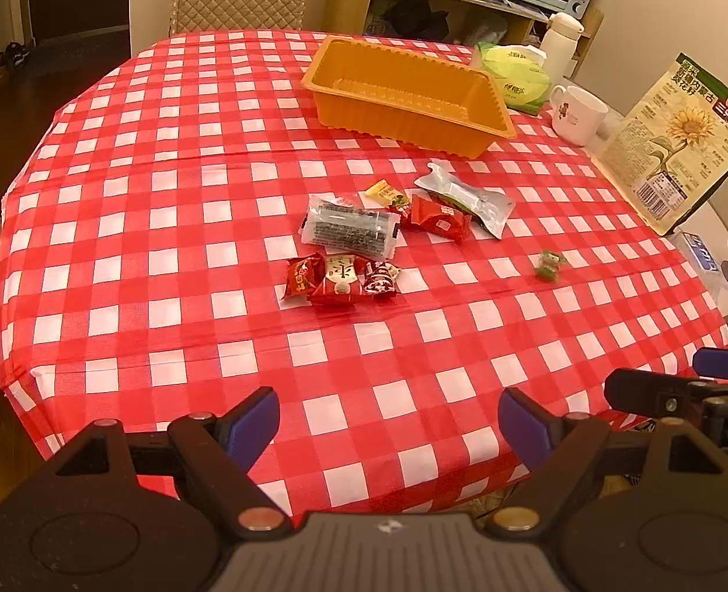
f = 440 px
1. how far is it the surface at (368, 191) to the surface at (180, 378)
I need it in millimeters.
276 millimeters
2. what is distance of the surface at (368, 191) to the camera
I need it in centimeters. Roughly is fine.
46 centimeters
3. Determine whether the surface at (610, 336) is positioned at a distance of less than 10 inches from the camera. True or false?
False
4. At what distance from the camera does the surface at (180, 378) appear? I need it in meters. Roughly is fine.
0.30 meters
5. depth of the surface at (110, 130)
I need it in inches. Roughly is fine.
18 inches
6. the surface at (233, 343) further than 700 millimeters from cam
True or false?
False
